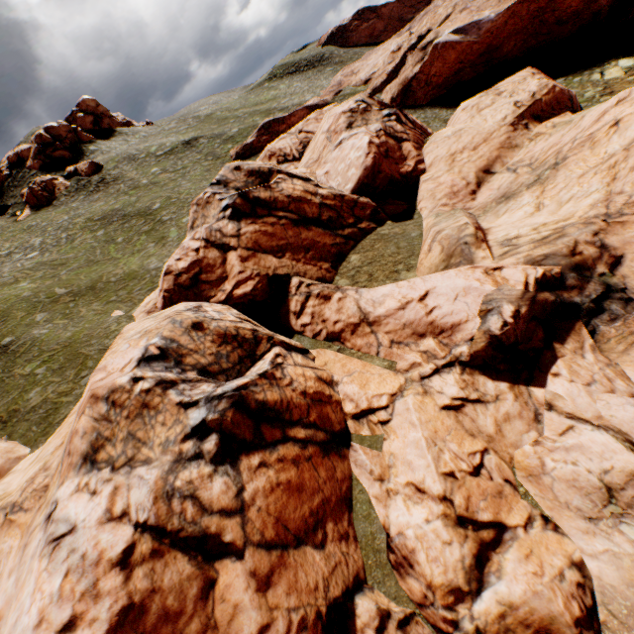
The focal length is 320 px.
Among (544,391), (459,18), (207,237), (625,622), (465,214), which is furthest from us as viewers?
(459,18)

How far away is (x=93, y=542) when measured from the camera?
26.2 ft

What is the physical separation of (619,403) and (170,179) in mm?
51171

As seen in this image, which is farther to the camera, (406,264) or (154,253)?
(154,253)

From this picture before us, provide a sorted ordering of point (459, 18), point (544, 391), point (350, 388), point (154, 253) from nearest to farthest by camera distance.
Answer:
1. point (544, 391)
2. point (350, 388)
3. point (154, 253)
4. point (459, 18)

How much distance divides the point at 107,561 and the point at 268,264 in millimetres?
15587

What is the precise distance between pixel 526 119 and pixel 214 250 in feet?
84.1

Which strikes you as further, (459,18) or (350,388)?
(459,18)

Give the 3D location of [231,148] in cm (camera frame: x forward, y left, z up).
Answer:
(4834, 1307, 2576)

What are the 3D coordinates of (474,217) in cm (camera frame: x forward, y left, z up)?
(1927, -954, 605)

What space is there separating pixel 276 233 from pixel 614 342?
18.1 m

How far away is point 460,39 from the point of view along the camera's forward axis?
35.7m

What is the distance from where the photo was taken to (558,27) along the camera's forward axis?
3694 cm

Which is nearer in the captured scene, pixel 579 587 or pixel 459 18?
pixel 579 587

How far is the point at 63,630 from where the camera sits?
22.0 ft

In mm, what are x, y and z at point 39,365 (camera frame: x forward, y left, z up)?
(21875, 19175, -3315)

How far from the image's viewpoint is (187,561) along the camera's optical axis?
328 inches

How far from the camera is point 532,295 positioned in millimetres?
13414

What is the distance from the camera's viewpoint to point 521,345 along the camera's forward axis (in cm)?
1331

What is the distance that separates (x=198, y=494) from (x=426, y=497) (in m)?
7.20

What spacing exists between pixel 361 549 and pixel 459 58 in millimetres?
48094

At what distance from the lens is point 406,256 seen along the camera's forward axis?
68.3 ft

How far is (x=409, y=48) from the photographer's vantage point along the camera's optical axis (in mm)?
44844
